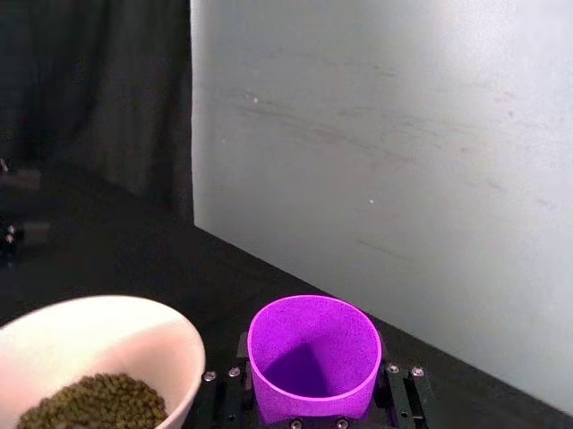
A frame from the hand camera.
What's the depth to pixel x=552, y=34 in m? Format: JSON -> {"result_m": 0.494}
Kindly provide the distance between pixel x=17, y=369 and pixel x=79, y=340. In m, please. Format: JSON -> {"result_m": 0.038}
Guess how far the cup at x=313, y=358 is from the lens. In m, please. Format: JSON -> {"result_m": 0.166}
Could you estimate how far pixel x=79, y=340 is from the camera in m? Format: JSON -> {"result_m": 0.258}
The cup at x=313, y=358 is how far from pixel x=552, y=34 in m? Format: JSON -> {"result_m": 0.586}
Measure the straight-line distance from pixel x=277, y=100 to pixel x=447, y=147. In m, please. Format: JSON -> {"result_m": 0.364}
